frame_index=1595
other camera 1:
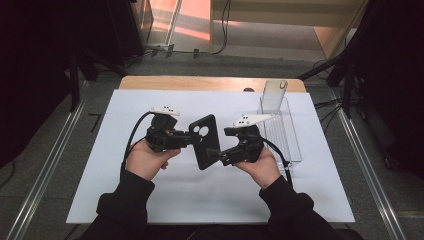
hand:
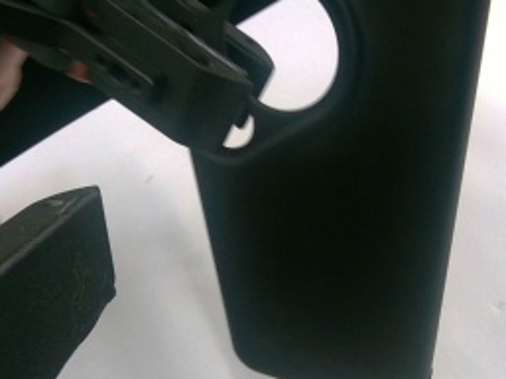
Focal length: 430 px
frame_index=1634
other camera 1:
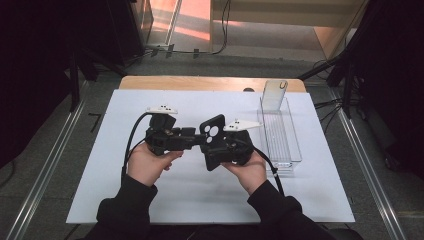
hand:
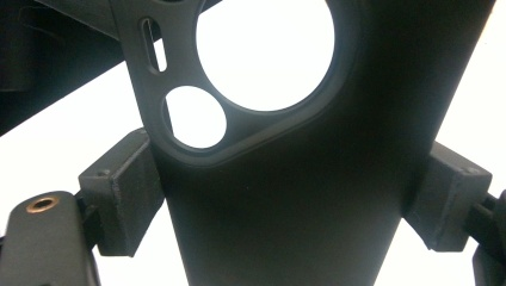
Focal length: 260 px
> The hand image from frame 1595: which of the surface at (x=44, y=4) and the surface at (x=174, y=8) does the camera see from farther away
The surface at (x=174, y=8) is deeper.
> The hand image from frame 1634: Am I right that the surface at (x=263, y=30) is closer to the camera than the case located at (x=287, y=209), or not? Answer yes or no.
No.
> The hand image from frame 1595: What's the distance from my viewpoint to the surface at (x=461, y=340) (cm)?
I'd estimate 20.5cm.
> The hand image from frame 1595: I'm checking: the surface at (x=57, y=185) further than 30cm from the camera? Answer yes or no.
Yes.
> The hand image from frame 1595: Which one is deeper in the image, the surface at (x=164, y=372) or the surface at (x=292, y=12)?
It would be the surface at (x=292, y=12).
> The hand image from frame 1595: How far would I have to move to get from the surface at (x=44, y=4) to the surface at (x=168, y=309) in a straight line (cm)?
approx 21.3cm
